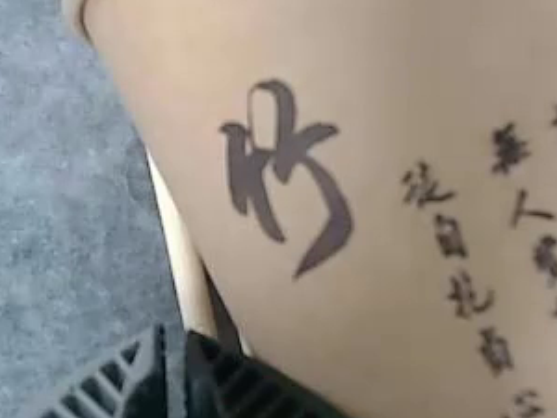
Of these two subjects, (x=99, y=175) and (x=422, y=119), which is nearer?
(x=422, y=119)

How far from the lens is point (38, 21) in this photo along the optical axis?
0.546ft

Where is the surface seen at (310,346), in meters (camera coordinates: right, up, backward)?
(0.004, -0.017, -0.101)

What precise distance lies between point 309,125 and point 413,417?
3.6 cm

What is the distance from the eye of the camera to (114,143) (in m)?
0.161

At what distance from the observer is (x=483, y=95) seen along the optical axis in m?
0.093

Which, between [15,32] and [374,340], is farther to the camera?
[15,32]

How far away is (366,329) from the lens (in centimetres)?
9.7

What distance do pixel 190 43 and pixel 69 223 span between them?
0.068 meters

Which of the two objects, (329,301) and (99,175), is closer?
(329,301)

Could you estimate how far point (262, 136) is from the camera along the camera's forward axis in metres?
0.097

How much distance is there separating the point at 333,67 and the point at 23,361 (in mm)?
88

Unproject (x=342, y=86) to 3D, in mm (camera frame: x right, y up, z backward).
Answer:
(7, 13, -93)

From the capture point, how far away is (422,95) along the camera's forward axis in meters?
0.092

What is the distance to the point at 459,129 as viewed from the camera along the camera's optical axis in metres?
0.092

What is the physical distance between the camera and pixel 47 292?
0.500 ft

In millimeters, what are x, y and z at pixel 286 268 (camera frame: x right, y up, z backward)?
(1, -7, -100)

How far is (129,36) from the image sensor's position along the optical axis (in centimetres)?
10.5

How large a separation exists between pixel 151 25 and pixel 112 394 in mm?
48
